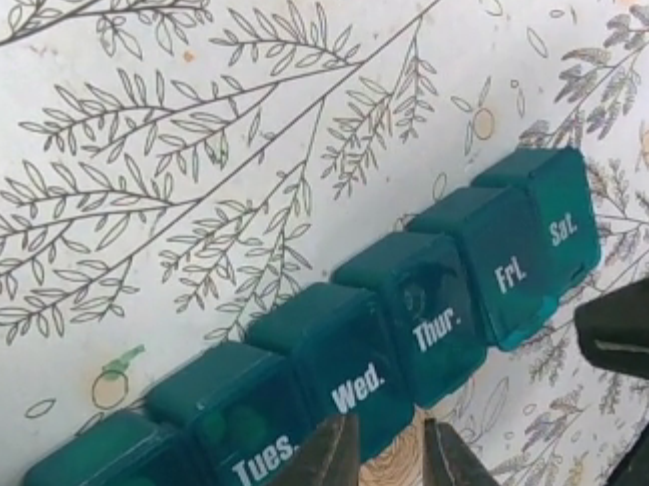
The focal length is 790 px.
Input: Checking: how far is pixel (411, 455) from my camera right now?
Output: Estimated at 23.0 cm.
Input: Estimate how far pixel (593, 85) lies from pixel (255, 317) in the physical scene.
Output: Around 15.3 cm.
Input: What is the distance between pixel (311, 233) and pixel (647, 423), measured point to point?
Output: Approximately 20.9 cm.
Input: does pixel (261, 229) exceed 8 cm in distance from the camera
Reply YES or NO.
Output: YES
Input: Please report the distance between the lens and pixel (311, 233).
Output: Close to 19.8 cm.
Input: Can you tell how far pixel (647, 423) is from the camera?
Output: It's 32.7 cm away.
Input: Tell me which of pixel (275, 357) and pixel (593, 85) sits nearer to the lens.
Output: Pixel (275, 357) sits closer.
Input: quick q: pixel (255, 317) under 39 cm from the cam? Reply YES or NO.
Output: YES
